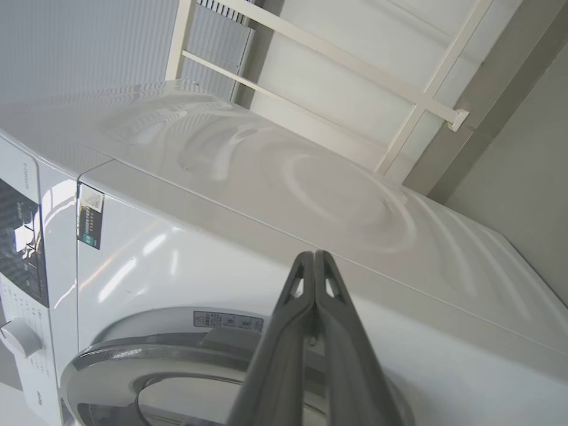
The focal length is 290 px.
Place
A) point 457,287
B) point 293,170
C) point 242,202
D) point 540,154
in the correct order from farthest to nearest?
point 540,154 → point 293,170 → point 457,287 → point 242,202

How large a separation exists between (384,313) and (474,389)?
0.14 metres

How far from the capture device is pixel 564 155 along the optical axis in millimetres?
568

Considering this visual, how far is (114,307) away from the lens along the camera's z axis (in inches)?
11.85

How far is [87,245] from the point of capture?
26.2 cm

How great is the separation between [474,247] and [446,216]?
70 millimetres

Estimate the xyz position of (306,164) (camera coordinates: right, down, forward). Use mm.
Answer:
(30, -66, 397)

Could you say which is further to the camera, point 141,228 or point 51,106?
point 51,106

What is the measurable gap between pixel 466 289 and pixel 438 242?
0.08 meters

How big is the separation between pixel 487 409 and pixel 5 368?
127.3 centimetres

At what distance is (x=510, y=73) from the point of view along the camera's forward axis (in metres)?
0.76

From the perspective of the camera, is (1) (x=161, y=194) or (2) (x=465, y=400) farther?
(2) (x=465, y=400)

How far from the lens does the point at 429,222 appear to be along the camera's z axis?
0.41m

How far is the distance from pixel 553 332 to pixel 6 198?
575 mm

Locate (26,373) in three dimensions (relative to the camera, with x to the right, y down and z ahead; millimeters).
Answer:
(-359, 224, 414)

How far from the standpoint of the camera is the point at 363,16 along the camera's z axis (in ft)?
2.71

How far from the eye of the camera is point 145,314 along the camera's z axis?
0.30 m

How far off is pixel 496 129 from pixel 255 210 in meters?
0.83

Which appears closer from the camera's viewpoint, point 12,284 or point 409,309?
point 409,309

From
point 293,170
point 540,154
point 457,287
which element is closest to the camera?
point 457,287

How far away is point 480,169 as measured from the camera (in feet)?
2.65

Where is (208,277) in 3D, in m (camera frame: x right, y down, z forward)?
(-0.064, 0.055, 0.256)

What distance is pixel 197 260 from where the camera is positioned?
9.73 inches
